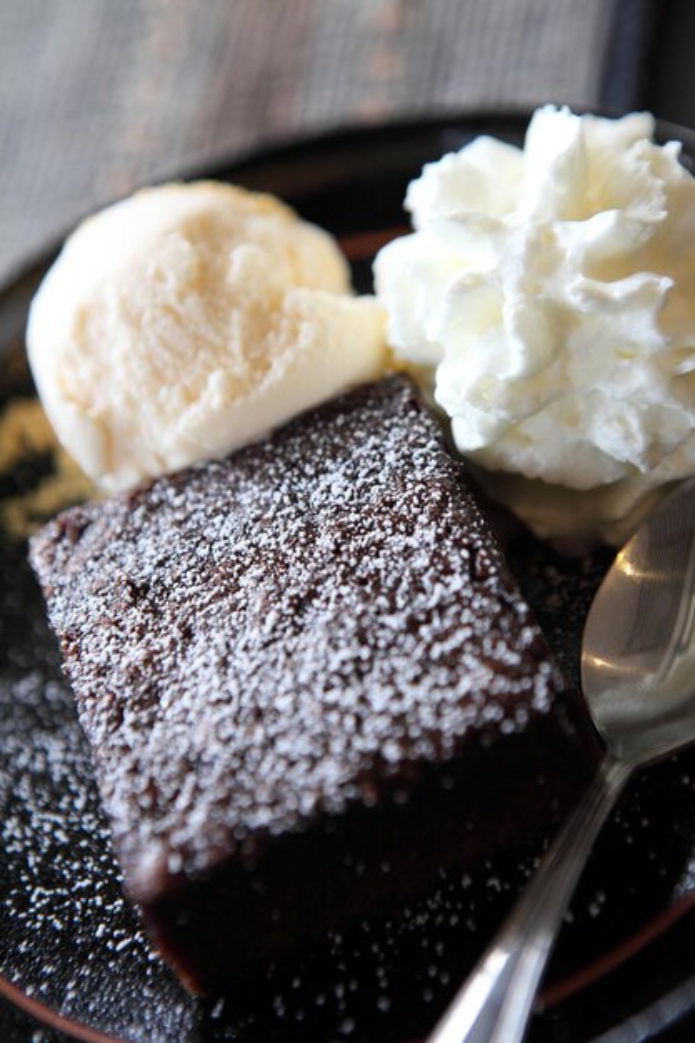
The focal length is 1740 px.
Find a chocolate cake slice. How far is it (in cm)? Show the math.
Position in the image: (307, 682)
Edge pixels: (282, 957), (332, 402)
Size in pixels = sqrt((332 - 282)^2 + (957 - 402)^2) = 557 px
True size: about 7.4 cm
Depth = focal length * true size / size in pixels = 1740 * 7.4 / 557 = 23.1 cm
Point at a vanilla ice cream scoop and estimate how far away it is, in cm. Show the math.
Position in the image: (194, 329)
Edge pixels: (37, 379), (347, 279)
Size in pixels = sqrt((347 - 37)^2 + (379 - 279)^2) = 326 px
True size: about 5.2 cm
Depth = focal length * true size / size in pixels = 1740 * 5.2 / 326 = 27.8 cm
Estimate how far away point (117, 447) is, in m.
0.28
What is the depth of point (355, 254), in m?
0.32
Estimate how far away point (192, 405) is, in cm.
27.0
